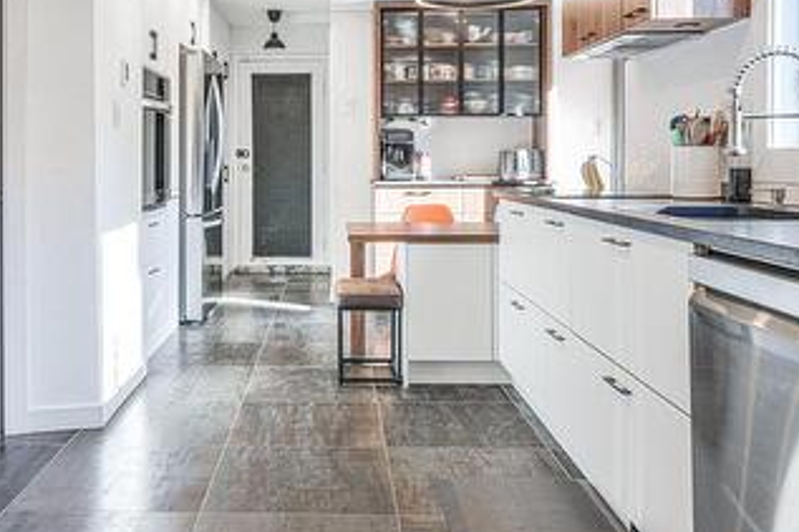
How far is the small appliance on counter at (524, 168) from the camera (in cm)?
650.4
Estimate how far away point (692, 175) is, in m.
2.990
